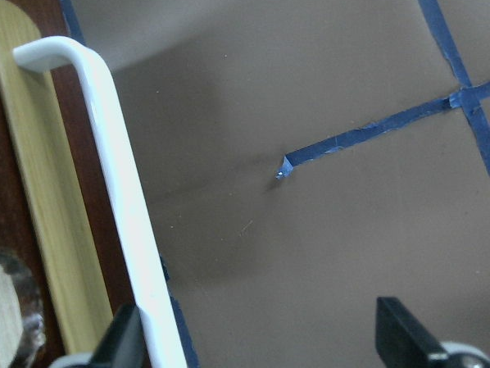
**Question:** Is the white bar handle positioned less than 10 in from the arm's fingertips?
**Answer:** Yes.

